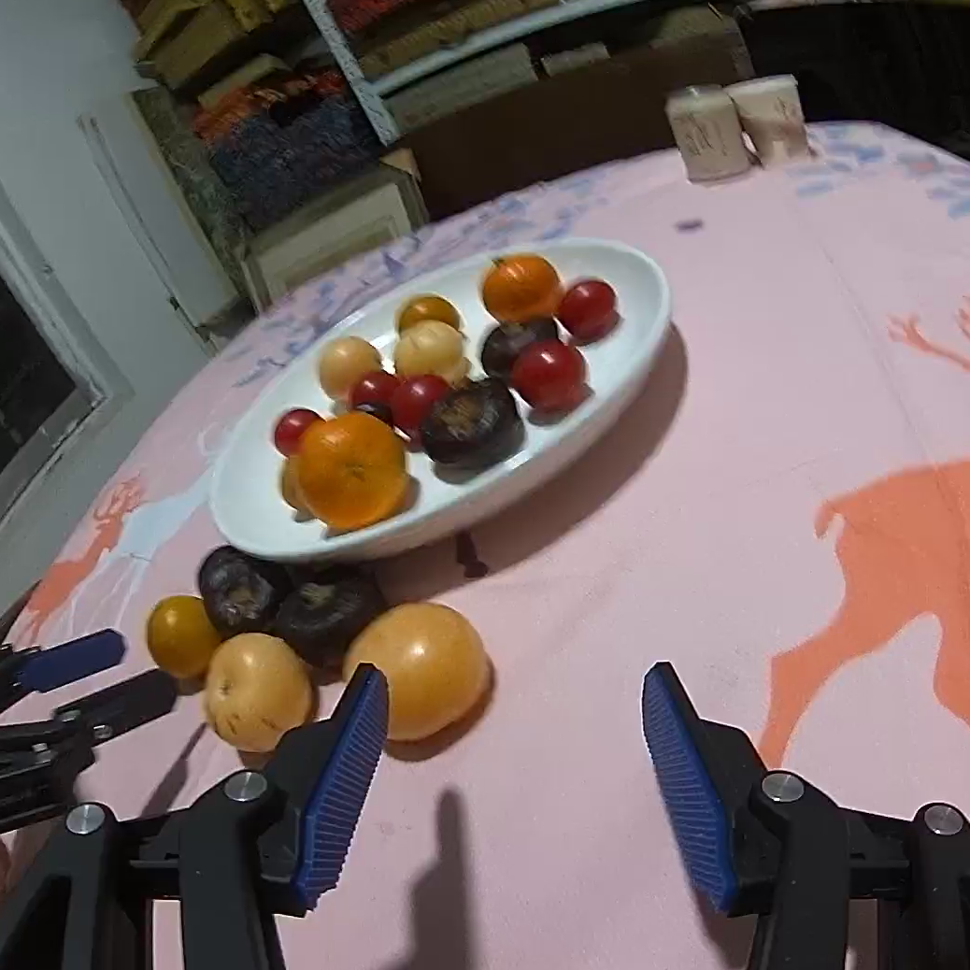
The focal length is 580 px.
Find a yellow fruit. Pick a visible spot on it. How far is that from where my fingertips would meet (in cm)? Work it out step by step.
Where the fingertips would meet: at (523, 688), depth ≈ 12.9 cm
Yellow fruit: at (433, 667), depth ≈ 15.3 cm
Forward = object depth - fingertip depth = 15.3 - 12.9 = 2.4 cm
Right of the fingertips ≈ -2.4 cm
Down from the fingertips ≈ 0.1 cm
Distance = sqrt(forward^2 + right^2 + down^2) = sqrt(2.4^2 + (-2.4)^2 + 0.1^2) = 3.4 cm
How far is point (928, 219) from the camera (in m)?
0.258
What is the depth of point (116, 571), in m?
0.340
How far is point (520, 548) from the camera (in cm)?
20.6
